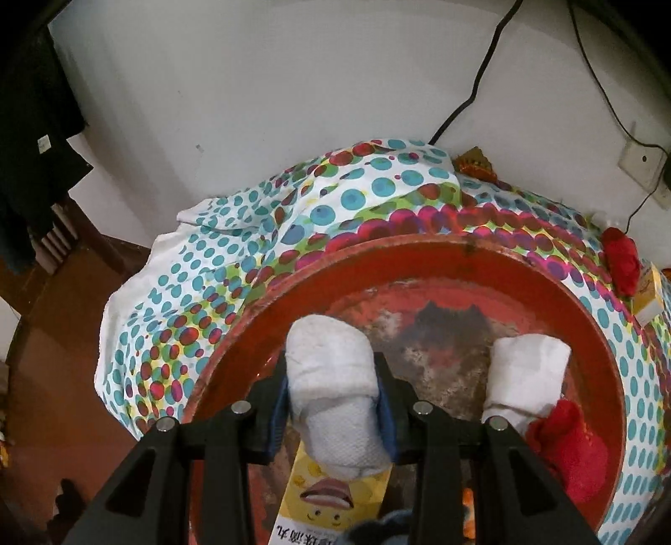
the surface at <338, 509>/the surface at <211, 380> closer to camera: the surface at <338, 509>
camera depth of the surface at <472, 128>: 25 cm
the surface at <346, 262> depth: 18 cm
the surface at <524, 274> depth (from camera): 16 cm
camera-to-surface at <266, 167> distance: 43 cm
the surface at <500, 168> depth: 27 cm
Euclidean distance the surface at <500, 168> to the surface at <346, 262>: 29 cm
